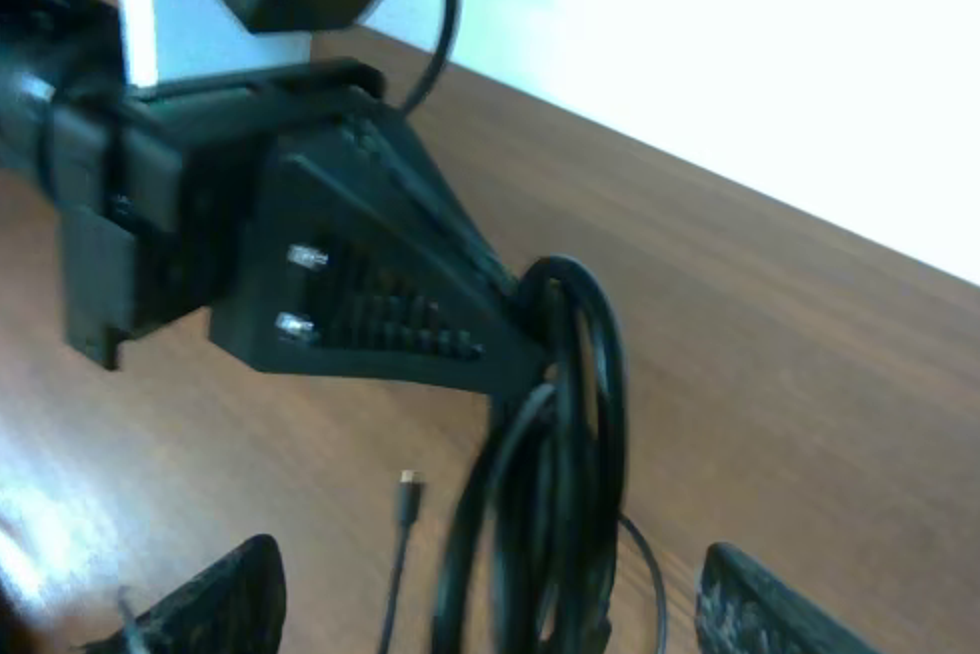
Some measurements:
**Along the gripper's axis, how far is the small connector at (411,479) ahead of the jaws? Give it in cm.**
It's 32.4 cm.

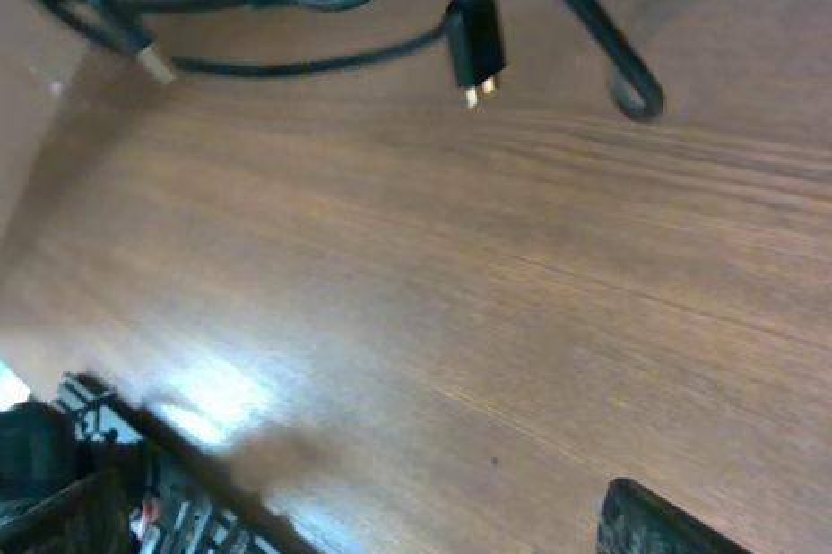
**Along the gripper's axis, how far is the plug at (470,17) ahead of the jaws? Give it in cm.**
It's 9.7 cm.

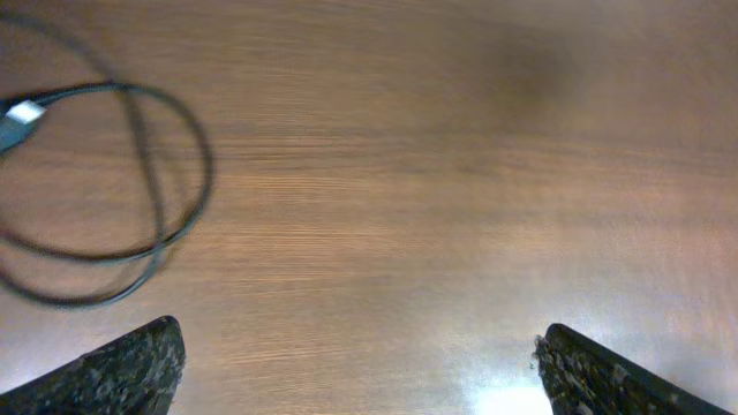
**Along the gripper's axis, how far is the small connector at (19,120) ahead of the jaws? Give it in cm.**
It's 23.8 cm.

